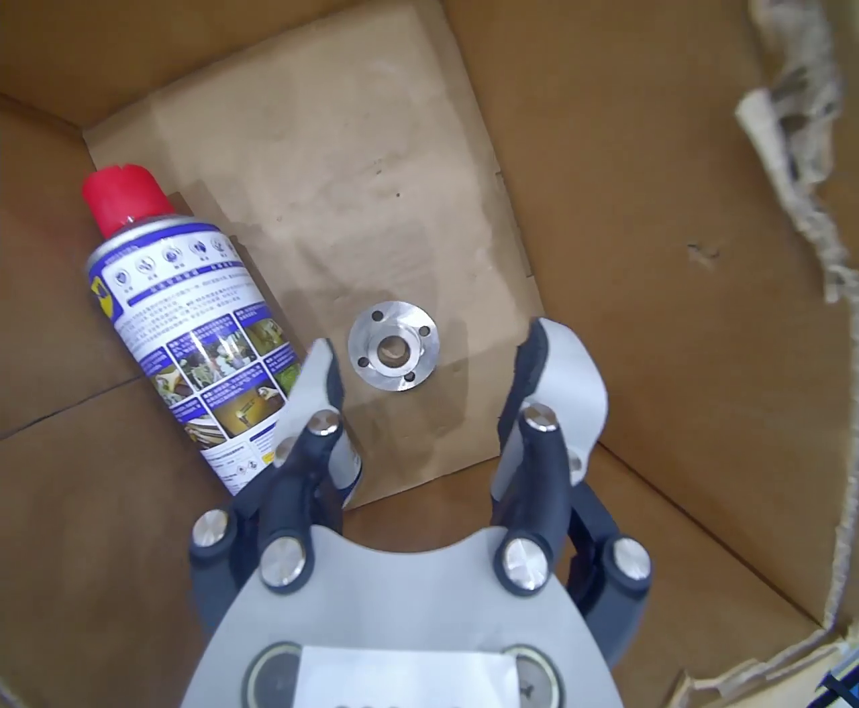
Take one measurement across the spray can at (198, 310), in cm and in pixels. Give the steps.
Actual size ≈ 6.1 cm
Opposite edges: (132, 354), (250, 277)
Apparent size = sqrt((250 - 132)^2 + (354 - 277)^2) = 141 px
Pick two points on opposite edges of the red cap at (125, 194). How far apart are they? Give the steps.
Actual size ≈ 3.1 cm
Opposite edges: (89, 209), (157, 183)
Apparent size = sqrt((157 - 89)^2 + (209 - 183)^2) = 73 px
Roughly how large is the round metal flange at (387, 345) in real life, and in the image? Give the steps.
Actual size ≈ 5.6 cm
Opposite edges: (347, 345), (439, 345)
Apparent size = 439 - 347 = 92 px
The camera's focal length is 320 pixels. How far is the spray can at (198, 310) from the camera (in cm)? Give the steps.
Depth = focal length * actual size / apparent size = 320 * 6.1 / 141 = 13.8 cm
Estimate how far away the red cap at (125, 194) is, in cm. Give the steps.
Depth = focal length * actual size / apparent size = 320 * 3.1 / 73 = 13.6 cm
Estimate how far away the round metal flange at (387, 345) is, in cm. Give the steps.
Depth = focal length * actual size / apparent size = 320 * 5.6 / 92 = 19.5 cm
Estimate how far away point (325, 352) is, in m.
0.108
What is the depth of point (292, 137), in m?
0.172
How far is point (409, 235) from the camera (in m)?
0.186
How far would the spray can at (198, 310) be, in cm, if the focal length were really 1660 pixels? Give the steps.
Depth = focal length * actual size / apparent size = 1660 * 6.1 / 141 = 71.8 cm
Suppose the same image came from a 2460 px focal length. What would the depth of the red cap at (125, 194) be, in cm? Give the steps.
Depth = focal length * actual size / apparent size = 2460 * 3.1 / 73 = 104.5 cm
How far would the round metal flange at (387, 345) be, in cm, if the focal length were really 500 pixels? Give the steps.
Depth = focal length * actual size / apparent size = 500 * 5.6 / 92 = 30.4 cm
